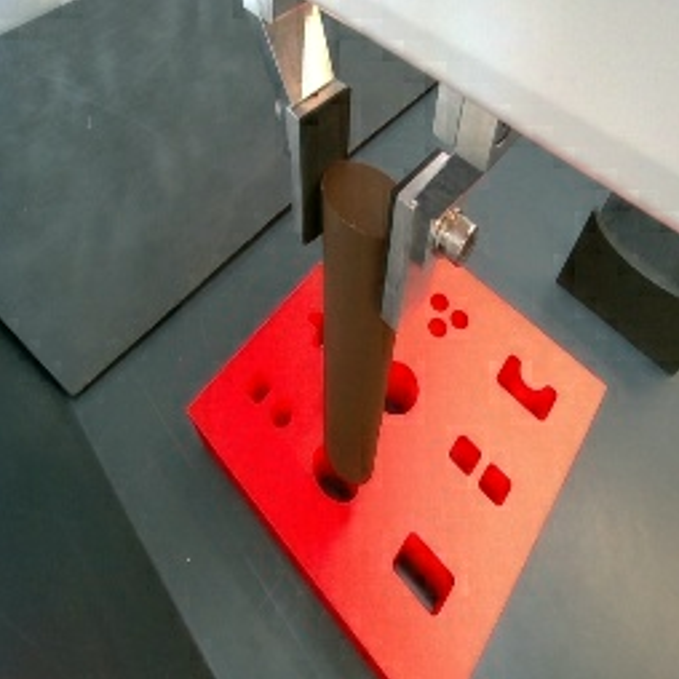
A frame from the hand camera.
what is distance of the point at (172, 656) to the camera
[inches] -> 10.3
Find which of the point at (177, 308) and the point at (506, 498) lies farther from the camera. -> point at (177, 308)
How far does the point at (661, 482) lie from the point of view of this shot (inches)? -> 13.6
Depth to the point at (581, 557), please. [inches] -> 12.6
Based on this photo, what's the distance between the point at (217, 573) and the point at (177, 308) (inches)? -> 7.9
